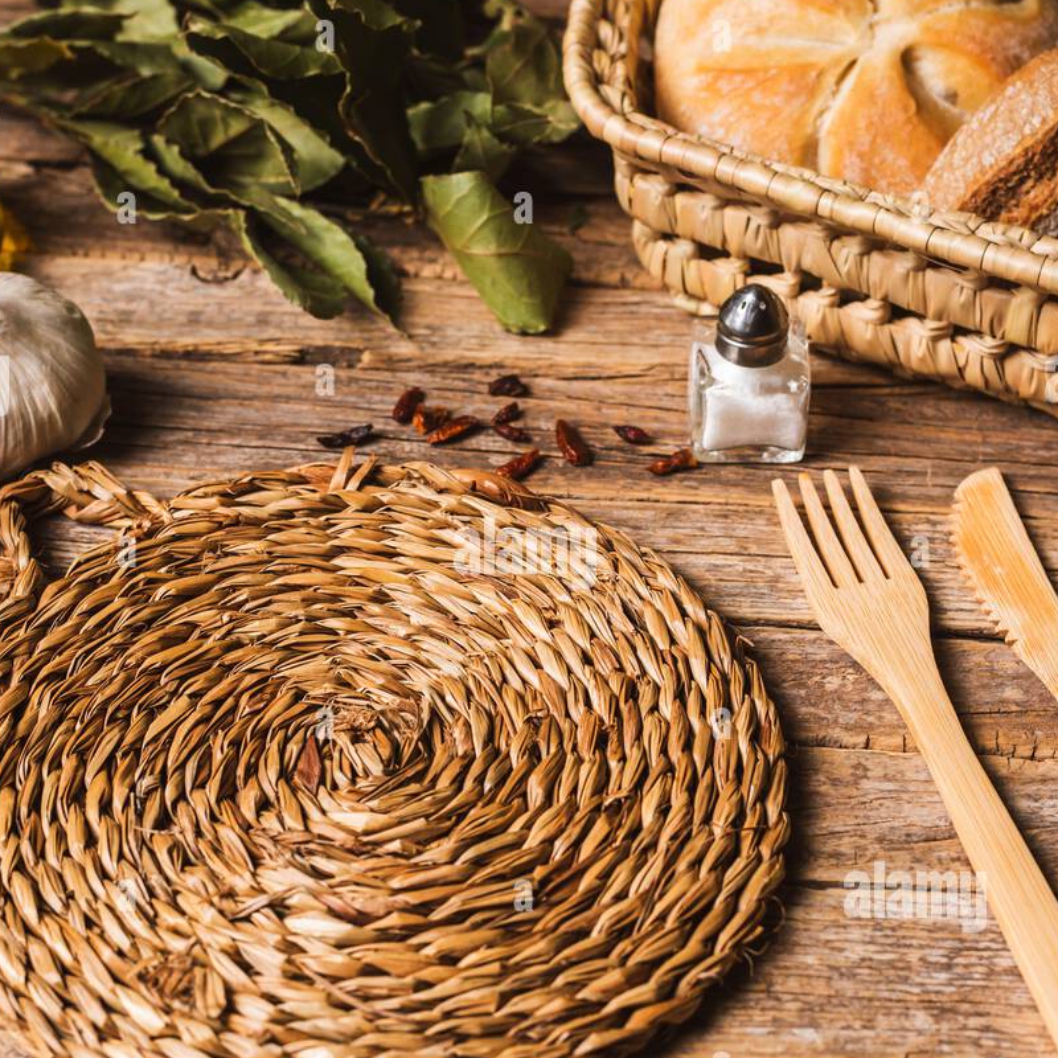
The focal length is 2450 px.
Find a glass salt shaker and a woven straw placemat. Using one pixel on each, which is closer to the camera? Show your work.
Glass salt shaker: pixel (749, 382), depth ≈ 68.2 cm
Woven straw placemat: pixel (341, 795), depth ≈ 59.8 cm
Compare the depths: 59.8 < 68.2
Answer: woven straw placemat
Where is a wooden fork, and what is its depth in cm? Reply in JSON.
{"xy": [979, 817], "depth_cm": 59.5}
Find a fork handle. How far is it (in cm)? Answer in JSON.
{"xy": [1016, 886], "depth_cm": 58.1}
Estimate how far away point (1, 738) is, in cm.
60.5
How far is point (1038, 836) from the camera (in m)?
0.60
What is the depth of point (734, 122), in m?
0.71
